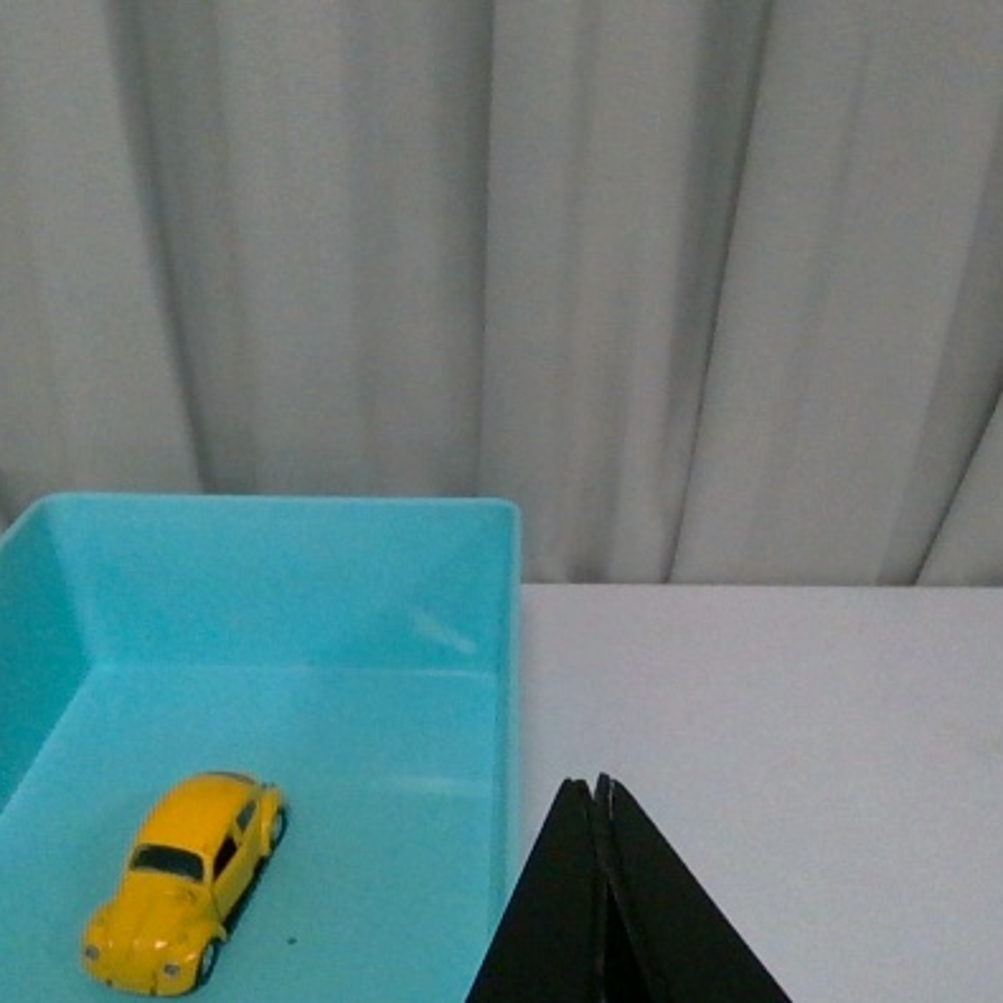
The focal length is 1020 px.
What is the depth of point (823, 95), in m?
0.46
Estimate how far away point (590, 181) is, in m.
0.49
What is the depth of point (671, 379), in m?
0.55
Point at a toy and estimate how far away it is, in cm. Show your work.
Pixel: (153, 940)
Edges: (127, 988), (240, 775)
Apparent size = √((240 − 127)² + (988 − 775)²) = 241 px
Actual size ≈ 9.1 cm
Distance from the camera = focal length × actual size ÷ apparent size = 1020 × 9.1 ÷ 241 = 38.5 cm
